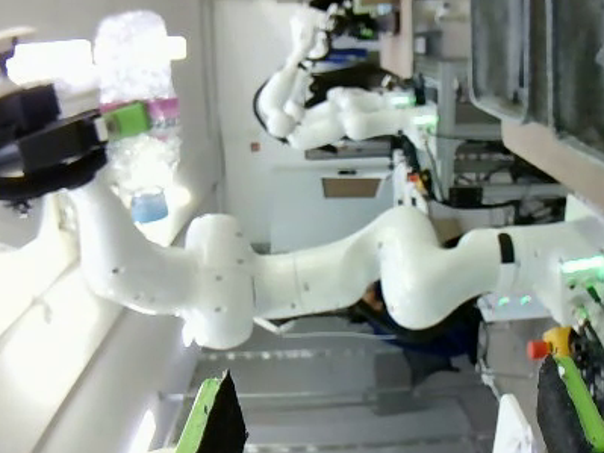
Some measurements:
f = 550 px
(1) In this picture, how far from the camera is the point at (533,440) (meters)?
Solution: 0.920 m
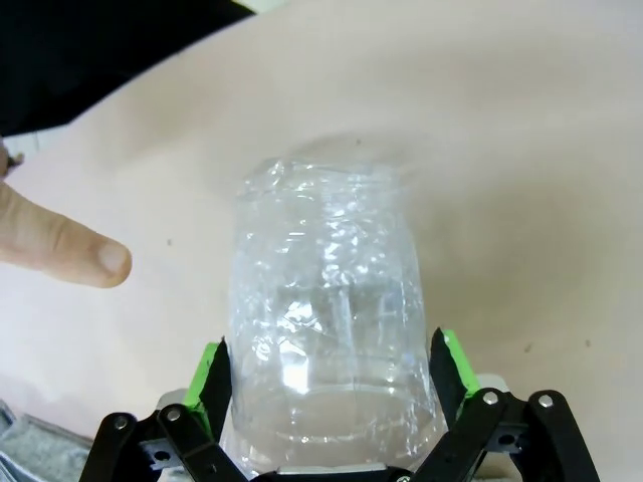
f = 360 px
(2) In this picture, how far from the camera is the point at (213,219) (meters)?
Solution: 0.182 m
